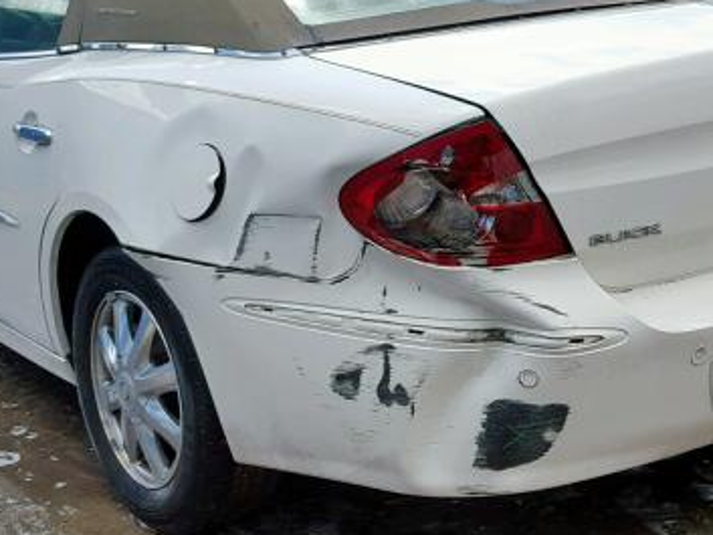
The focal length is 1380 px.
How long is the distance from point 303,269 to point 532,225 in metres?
0.44

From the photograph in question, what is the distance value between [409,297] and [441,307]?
0.06m

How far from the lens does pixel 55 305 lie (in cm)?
347

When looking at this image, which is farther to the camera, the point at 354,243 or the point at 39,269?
the point at 39,269

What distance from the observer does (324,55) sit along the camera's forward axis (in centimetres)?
282

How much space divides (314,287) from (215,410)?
46 centimetres

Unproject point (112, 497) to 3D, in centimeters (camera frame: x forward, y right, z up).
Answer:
(346, -60, -57)

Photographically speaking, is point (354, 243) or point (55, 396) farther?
point (55, 396)

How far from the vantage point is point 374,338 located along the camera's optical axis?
100 inches

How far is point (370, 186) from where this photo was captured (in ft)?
8.30

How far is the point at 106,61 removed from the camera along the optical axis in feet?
10.6

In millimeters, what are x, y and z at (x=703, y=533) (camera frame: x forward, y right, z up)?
(3115, 775, -594)

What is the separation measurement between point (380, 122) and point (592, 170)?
41 cm

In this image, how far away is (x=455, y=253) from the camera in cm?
251

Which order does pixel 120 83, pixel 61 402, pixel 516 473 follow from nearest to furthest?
pixel 516 473 → pixel 120 83 → pixel 61 402

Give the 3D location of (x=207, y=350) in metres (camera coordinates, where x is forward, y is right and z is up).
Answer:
(2.84, -0.31, -0.17)

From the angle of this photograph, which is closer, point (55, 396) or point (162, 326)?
point (162, 326)

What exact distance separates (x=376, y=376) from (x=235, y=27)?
881 millimetres

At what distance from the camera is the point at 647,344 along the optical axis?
2.54 metres

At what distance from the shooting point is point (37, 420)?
4039 millimetres

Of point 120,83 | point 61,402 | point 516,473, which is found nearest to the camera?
point 516,473

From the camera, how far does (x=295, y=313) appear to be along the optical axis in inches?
104

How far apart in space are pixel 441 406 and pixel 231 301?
1.61 feet
